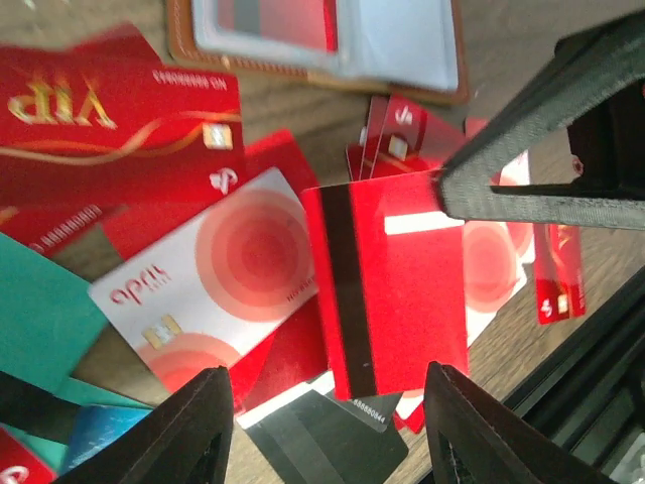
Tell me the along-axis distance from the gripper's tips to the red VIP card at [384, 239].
around 5 centimeters
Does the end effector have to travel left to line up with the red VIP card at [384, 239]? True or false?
false
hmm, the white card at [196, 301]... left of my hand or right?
left
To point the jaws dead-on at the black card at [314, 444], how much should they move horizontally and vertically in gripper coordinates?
1 centimeter to the left / 8 centimeters down
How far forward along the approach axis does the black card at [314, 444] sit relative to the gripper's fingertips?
around 5 centimeters
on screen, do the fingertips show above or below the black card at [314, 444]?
above
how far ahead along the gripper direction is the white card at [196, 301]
around 6 centimeters
